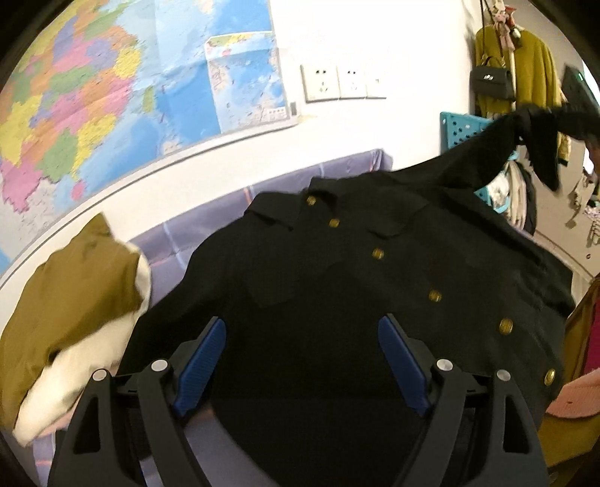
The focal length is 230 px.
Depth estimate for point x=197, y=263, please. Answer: 31cm
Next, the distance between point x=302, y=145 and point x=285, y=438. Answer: 51cm
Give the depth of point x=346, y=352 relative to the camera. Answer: 19cm
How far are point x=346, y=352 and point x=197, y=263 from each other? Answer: 24cm
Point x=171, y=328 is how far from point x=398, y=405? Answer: 23cm
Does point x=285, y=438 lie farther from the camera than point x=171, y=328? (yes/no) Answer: No
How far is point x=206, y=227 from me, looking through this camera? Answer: 40cm
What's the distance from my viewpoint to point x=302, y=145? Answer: 47cm
